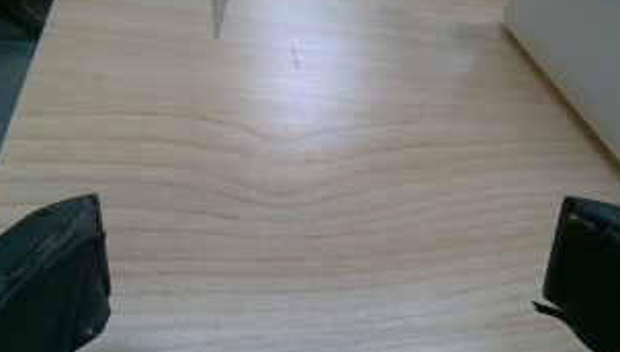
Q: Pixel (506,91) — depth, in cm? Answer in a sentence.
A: Pixel (506,91) appears at a camera distance of 22.4 cm.
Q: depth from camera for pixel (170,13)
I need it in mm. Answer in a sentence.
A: Pixel (170,13) is at a depth of 204 mm.
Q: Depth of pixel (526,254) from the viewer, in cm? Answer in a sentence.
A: The depth of pixel (526,254) is 15.3 cm.
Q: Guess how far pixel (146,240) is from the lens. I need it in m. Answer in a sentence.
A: The estimated depth of pixel (146,240) from the camera is 0.122 m.
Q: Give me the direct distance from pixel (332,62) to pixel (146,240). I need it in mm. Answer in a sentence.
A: The straight-line distance between pixel (332,62) and pixel (146,240) is 123 mm.
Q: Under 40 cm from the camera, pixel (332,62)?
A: yes
